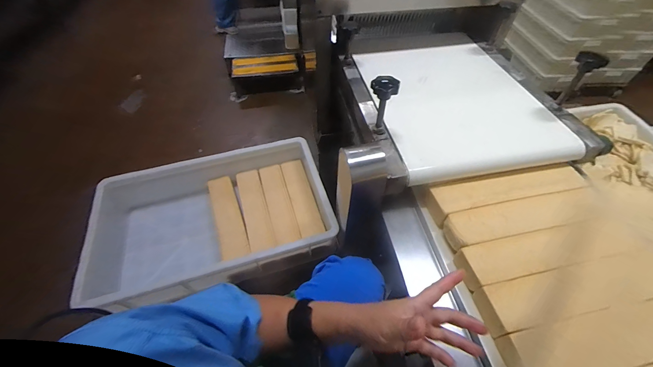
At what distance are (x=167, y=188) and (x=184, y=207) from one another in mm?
77

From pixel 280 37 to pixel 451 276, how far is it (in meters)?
2.666

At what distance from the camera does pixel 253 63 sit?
2.165 metres

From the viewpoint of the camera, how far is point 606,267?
1.623ft

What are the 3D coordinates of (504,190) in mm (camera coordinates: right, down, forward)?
(378, 15, 591)

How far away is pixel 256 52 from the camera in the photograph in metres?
2.436

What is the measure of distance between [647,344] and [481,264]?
244 mm

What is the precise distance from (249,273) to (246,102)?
168.7cm

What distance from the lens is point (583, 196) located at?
57.3 centimetres

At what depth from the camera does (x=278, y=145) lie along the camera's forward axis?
3.097 ft

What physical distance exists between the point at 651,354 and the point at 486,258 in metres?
0.244

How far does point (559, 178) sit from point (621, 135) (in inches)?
20.36

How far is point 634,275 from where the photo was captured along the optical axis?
486 mm

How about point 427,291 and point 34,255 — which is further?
point 34,255

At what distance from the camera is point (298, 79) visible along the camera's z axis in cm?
223.0

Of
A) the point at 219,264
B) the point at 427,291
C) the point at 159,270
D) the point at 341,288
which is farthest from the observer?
the point at 159,270

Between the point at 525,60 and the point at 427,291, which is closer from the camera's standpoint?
the point at 427,291

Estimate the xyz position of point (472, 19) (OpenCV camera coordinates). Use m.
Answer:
(0.540, -0.608, 1.027)

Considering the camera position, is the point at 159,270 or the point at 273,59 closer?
the point at 159,270

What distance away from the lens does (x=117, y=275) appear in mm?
784

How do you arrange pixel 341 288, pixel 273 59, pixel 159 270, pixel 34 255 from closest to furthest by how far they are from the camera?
pixel 341 288
pixel 159 270
pixel 34 255
pixel 273 59

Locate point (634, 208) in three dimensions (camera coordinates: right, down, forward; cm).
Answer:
(79.3, 6.5, 71.6)

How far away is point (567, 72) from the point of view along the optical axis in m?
1.984
